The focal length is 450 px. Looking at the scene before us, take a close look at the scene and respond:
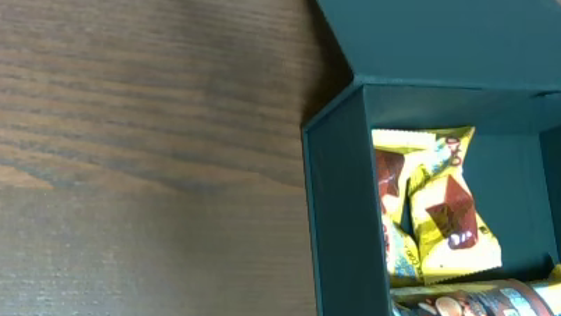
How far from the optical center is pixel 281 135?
31.1 cm

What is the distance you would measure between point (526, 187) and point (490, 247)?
0.098 meters

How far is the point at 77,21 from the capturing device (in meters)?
0.287

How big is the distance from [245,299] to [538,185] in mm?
243

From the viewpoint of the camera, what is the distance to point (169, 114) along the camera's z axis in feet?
0.951

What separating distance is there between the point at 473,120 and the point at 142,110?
222 mm

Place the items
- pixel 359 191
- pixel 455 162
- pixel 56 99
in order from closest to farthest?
pixel 359 191 → pixel 56 99 → pixel 455 162

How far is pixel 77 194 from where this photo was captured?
259 millimetres

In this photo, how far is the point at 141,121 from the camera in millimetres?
283

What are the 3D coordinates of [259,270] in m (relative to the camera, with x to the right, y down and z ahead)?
(-0.014, 0.072, 0.283)

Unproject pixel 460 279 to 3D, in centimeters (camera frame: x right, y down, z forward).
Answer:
(11.5, 7.9, 29.7)

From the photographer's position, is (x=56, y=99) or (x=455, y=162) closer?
(x=56, y=99)

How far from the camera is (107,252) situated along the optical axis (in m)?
0.257

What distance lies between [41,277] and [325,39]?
0.248 meters

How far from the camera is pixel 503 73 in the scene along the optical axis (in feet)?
0.916

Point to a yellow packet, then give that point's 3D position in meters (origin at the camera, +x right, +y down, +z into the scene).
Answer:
(432, 202), at (0.095, 0.029, 0.292)

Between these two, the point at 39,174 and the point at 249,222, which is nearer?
the point at 39,174

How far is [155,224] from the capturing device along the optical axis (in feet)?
0.884
